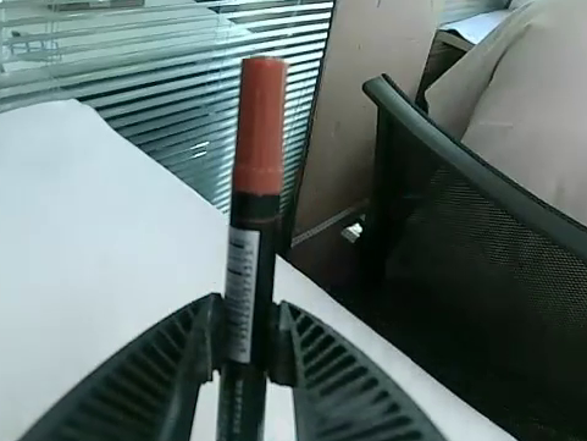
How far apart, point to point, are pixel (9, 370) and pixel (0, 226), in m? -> 0.17 m
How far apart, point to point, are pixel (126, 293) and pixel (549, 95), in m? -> 0.47 m
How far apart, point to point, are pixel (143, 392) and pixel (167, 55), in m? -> 0.89 m
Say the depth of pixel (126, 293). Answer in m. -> 0.51 m
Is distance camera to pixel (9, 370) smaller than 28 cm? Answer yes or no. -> no
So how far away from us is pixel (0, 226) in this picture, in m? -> 0.53 m
